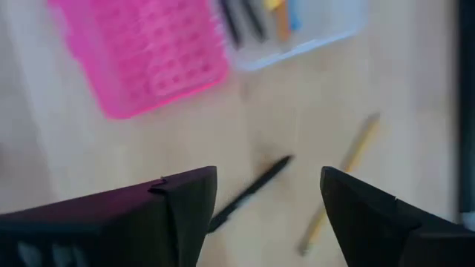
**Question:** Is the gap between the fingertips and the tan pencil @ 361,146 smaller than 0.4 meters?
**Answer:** yes

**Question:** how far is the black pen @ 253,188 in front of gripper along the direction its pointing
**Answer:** 0.142 meters

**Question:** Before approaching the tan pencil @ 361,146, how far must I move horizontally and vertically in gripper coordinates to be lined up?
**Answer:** 0.126 meters right, 0.048 meters down

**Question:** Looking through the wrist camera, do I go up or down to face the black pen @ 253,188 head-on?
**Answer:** down

